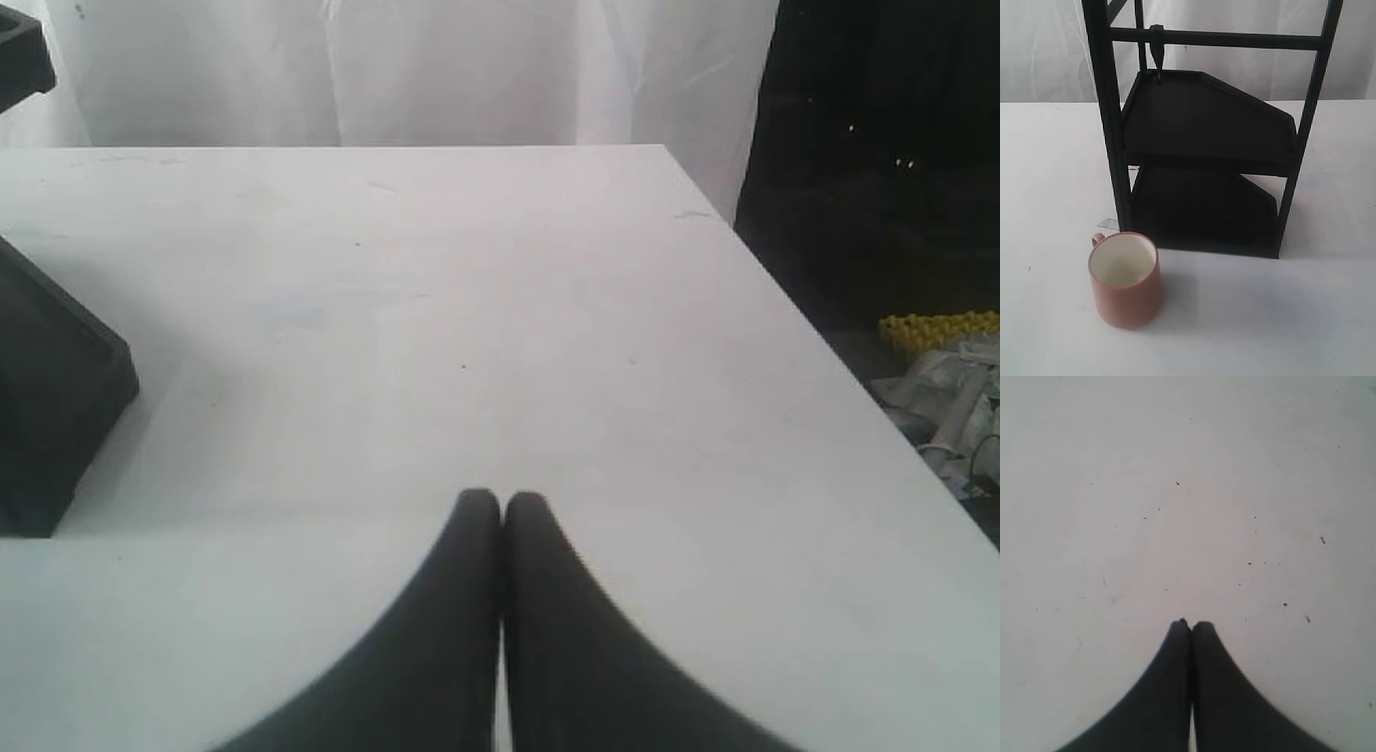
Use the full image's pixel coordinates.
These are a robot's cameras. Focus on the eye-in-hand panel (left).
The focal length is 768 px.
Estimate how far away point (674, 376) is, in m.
0.424
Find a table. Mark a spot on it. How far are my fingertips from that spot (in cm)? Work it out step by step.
Where the fingertips would meet: pixel (507, 561), depth ≈ 12.0 cm
Table: pixel (468, 312), depth ≈ 47.8 cm
Forward = object depth - fingertip depth = 47.8 - 12.0 = 35.8 cm
Right of the fingertips ≈ -2.0 cm
Down from the fingertips ≈ -5.3 cm
Total distance = √(forward² + right² + down²) = √(35.8² + (-2.0)² + (-5.3)²) = 36.2 cm
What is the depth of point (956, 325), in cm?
138.6
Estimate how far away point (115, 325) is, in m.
0.460
